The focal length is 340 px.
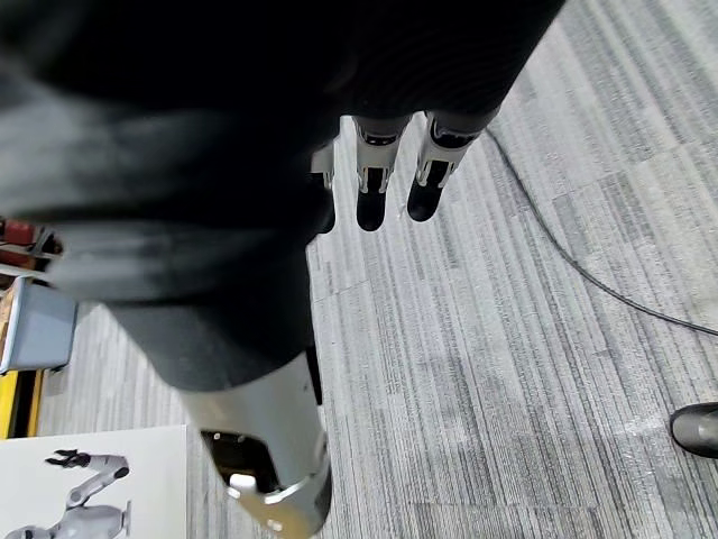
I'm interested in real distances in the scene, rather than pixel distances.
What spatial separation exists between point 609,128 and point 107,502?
1.439 meters

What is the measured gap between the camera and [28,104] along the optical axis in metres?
0.039

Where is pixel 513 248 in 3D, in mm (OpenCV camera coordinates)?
(302, -64, 617)

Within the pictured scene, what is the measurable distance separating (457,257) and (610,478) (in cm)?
41.7

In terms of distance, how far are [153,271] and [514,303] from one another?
0.635 meters

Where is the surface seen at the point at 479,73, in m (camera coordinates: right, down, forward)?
(0.026, -0.041, 0.066)

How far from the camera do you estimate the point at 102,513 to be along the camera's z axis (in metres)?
0.882

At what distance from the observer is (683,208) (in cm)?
50.7

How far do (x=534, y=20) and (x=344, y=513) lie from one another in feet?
2.764

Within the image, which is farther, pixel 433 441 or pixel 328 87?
pixel 433 441

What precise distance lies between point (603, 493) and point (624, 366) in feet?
0.605

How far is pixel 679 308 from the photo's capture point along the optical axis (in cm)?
48.8

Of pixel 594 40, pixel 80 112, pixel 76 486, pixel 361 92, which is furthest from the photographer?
pixel 76 486

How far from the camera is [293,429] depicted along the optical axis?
75 millimetres

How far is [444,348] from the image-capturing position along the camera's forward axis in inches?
25.74

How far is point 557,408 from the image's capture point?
52.9 cm

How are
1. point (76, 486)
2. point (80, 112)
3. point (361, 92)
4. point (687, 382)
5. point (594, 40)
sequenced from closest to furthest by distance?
point (80, 112)
point (361, 92)
point (687, 382)
point (594, 40)
point (76, 486)

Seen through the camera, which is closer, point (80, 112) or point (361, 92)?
point (80, 112)

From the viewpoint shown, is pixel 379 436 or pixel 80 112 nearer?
pixel 80 112

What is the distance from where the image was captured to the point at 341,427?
762mm

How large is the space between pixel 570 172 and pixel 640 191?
111mm

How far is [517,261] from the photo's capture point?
23.98 inches

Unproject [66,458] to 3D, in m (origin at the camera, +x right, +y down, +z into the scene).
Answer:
(-0.731, 0.454, 0.866)
